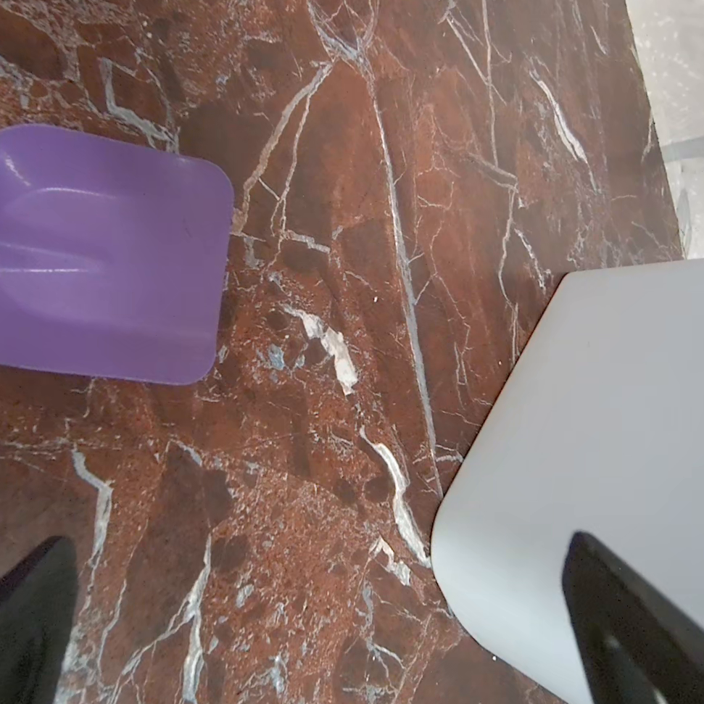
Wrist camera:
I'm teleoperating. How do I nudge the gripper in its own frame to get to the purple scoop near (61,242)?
0.081 metres left, 0.028 metres up and 0.086 metres forward from the fingertips.
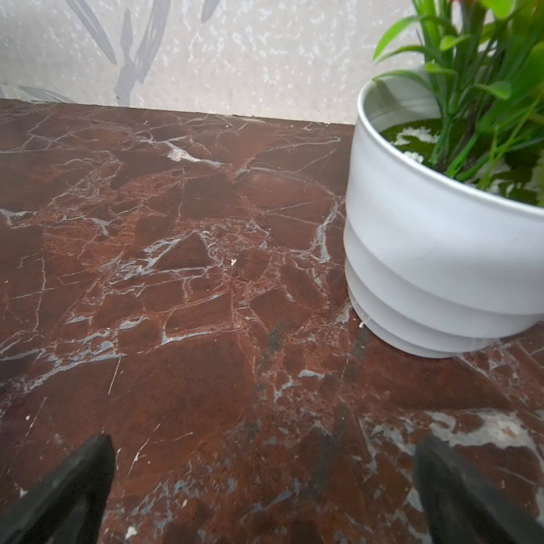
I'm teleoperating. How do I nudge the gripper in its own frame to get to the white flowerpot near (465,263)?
0.077 metres right, 0.040 metres up and 0.040 metres forward from the fingertips.
